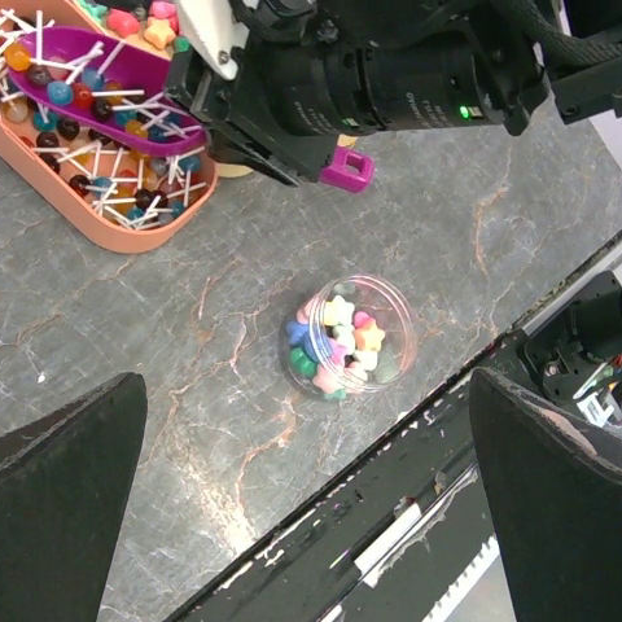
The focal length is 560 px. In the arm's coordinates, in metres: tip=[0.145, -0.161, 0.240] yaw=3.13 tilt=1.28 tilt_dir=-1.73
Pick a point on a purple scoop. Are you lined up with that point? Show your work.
Purple scoop: pixel (136, 68)
Where the gripper would land if lowered straight down: (136, 464)
Gap right in the picture: about -0.037 m
Gap up in the picture: about 0.241 m
Picture right, in the arm's axes = (cos(yaw), sin(yaw)) = (cos(3.13), sin(3.13)) = (-1.000, 0.012)
Picture up, in the arm's axes = (-sin(yaw), cos(yaw)) = (-0.012, -1.000)
Move = gap right * picture right + gap up * picture up = -0.037 * (-1.000, 0.012) + 0.241 * (-0.012, -1.000) = (0.034, -0.241) m
New position = tip + move = (0.145, -0.161) + (0.034, -0.241) = (0.179, -0.402) m
Distance to move = sqrt(0.034^2 + (-0.241)^2) = 0.243 m
Lined up (within 0.02 m)? 0.243 >= 0.02, so no
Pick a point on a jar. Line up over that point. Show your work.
Jar: pixel (346, 336)
Where the gripper would land if lowered straight down: (136, 464)
Gap right in the picture: about 0.143 m
Gap up in the picture: about 0.099 m
Picture right, in the arm's axes = (cos(yaw), sin(yaw)) = (cos(3.13), sin(3.13)) = (-1.000, 0.012)
Picture up, in the arm's axes = (-sin(yaw), cos(yaw)) = (-0.012, -1.000)
Move = gap right * picture right + gap up * picture up = 0.143 * (-1.000, 0.012) + 0.099 * (-0.012, -1.000) = (-0.144, -0.097) m
New position = tip + move = (0.145, -0.161) + (-0.144, -0.097) = (0.001, -0.258) m
Distance to move = sqrt((-0.144)^2 + (-0.097)^2) = 0.174 m
Lined up to begin with (within 0.02 m)? 0.174 >= 0.02, so no
